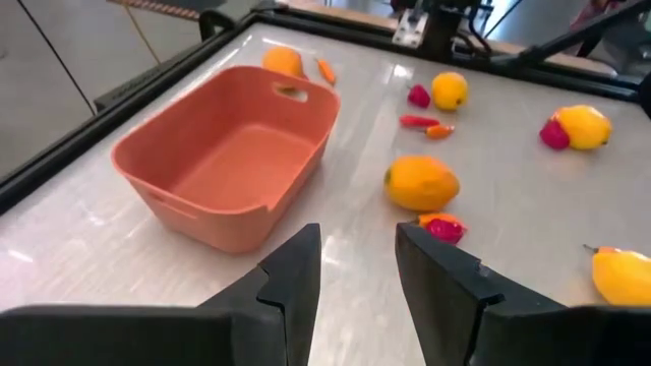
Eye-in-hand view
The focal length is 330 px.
Which side of the image centre is crowded by the shallow orange plastic bin near <218, 161>, right or left?
left

When the gripper slides sideways to push the fruit near <421, 183>, which side of the gripper leads, left or right, from the camera's view?
right

